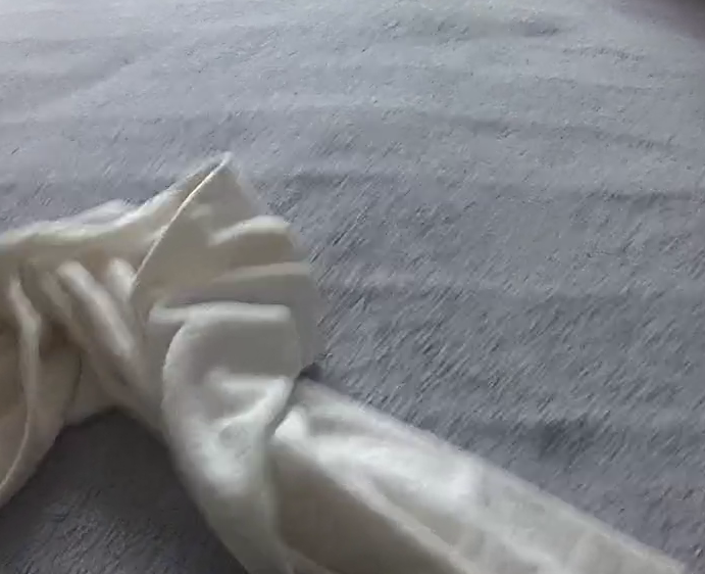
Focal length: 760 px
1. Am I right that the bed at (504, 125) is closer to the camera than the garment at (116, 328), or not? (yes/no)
no
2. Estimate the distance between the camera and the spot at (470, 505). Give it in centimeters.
about 14.6 centimeters
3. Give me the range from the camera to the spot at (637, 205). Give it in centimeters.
about 29.8 centimeters
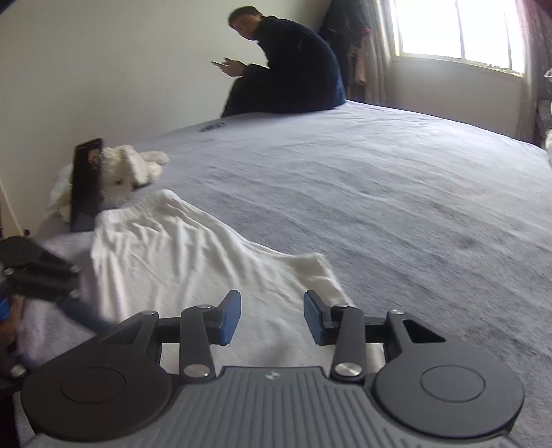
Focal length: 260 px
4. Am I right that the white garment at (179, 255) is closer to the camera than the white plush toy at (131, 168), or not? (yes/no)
yes
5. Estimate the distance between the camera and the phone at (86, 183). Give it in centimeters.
about 35.4 centimeters
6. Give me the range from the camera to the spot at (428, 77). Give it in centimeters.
about 174.9 centimeters
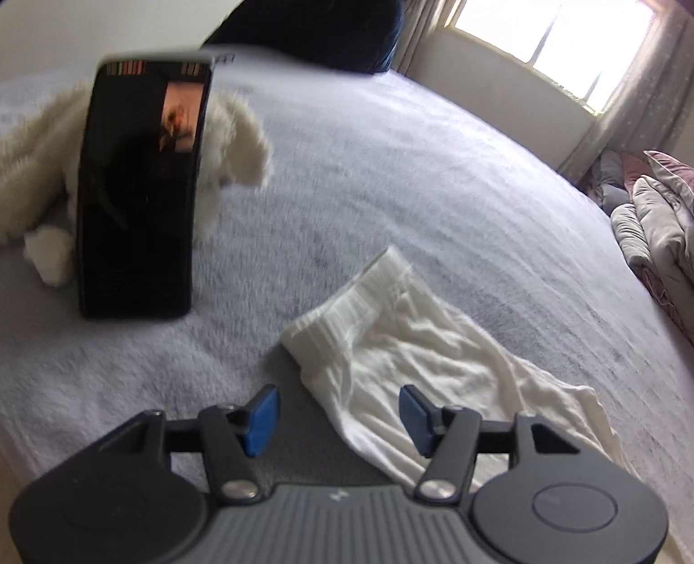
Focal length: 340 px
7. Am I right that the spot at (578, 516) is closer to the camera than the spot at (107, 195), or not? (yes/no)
yes
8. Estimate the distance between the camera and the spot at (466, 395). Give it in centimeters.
about 22.0 centimeters
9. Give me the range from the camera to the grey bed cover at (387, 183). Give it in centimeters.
about 43.0 centimeters
